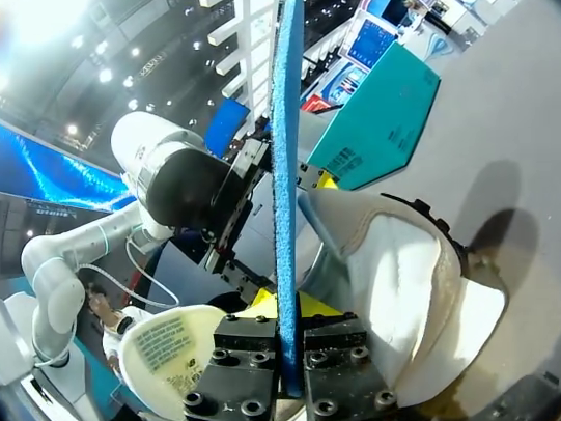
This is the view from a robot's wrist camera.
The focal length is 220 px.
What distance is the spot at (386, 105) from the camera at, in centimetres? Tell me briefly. The spot at (386, 105) sits 31.5 cm from the camera.
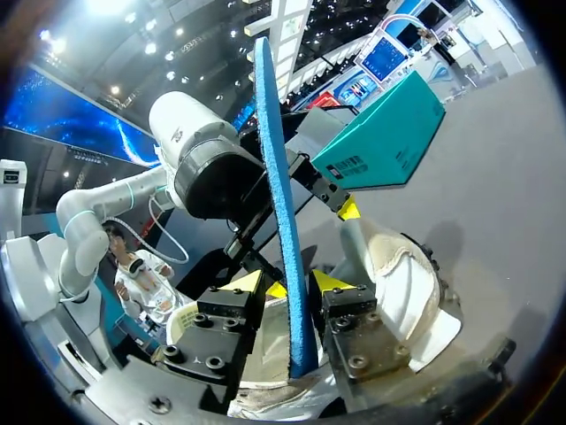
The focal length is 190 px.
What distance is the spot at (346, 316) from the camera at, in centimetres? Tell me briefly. The spot at (346, 316) sits 6.9 cm from the camera.
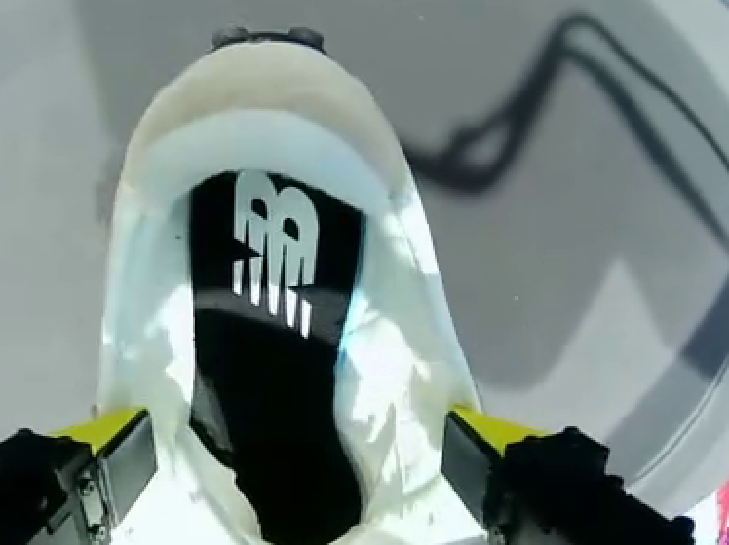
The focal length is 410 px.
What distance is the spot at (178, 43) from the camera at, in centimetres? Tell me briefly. The spot at (178, 43) sits 14.5 cm from the camera.
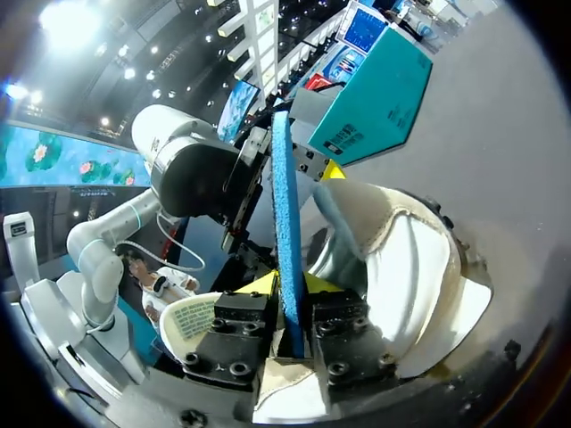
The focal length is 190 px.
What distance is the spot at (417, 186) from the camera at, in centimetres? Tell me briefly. The spot at (417, 186) sits 19.1 cm from the camera.
